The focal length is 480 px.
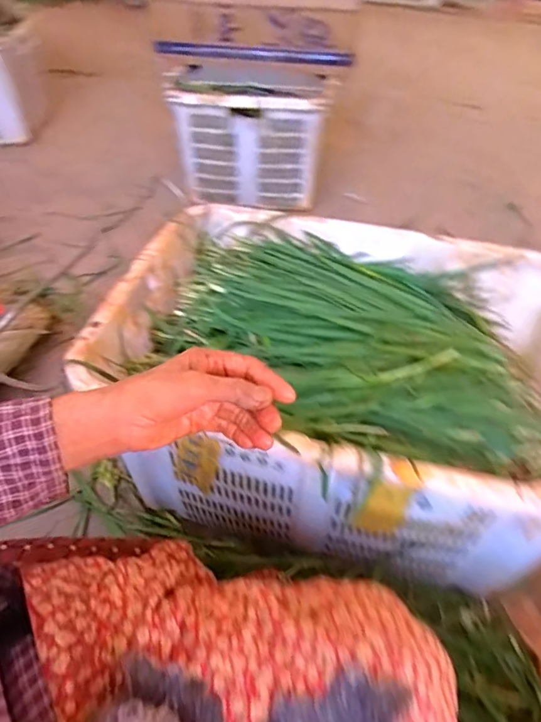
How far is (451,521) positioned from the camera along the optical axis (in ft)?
1.88

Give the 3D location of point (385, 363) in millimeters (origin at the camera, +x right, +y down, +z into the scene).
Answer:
(165, 3, 693)

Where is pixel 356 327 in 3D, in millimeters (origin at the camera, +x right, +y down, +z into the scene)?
(128, -50, 725)

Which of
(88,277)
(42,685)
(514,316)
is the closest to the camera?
(42,685)

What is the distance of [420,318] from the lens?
0.78 m

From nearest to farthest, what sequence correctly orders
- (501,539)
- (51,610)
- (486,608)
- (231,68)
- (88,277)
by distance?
(51,610), (501,539), (486,608), (88,277), (231,68)

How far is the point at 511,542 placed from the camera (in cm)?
56.3

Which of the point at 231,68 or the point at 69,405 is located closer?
the point at 69,405

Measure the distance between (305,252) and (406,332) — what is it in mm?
268

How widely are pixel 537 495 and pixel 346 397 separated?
240 millimetres

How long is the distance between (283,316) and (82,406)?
1.424ft

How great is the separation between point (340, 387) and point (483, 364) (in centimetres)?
22.8

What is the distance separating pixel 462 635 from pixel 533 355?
1.433ft

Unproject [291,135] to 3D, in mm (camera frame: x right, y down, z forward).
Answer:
(61, -657, 1416)

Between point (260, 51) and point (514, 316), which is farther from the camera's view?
point (260, 51)

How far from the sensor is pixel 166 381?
34.4 centimetres

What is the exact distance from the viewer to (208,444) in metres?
0.60

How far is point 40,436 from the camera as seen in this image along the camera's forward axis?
0.34 meters

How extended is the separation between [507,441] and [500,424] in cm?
2.3

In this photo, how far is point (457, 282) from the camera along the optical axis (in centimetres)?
86.0

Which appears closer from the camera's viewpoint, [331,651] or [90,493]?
[331,651]

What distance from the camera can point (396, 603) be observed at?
417 millimetres

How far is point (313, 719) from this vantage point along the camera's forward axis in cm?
33.3
